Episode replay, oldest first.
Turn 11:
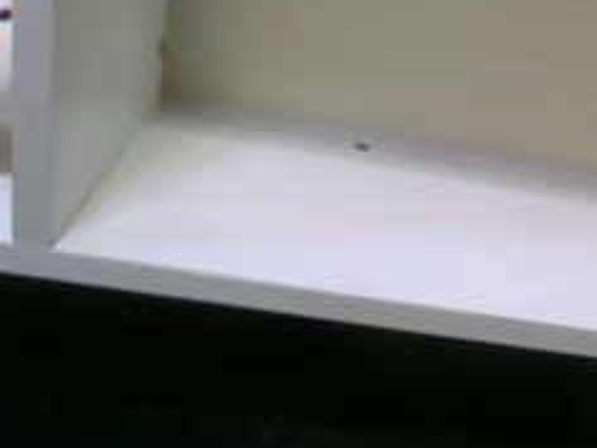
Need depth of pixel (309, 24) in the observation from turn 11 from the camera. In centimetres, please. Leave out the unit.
48.2

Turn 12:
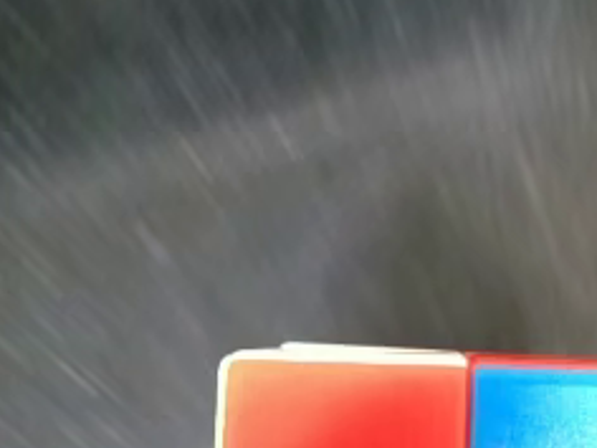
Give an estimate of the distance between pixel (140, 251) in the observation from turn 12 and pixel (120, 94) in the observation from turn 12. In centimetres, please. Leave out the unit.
3.7

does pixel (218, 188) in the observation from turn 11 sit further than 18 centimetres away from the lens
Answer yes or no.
yes

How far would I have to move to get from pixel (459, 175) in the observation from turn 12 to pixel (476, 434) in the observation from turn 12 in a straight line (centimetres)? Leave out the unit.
10.6

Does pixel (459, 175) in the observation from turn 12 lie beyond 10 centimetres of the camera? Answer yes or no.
yes

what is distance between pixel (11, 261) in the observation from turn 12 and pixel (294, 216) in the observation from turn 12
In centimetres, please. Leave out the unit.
6.2

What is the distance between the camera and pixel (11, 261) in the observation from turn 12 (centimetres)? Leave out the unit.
19.4

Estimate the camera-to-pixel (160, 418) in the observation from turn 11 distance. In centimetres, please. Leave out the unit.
38.5

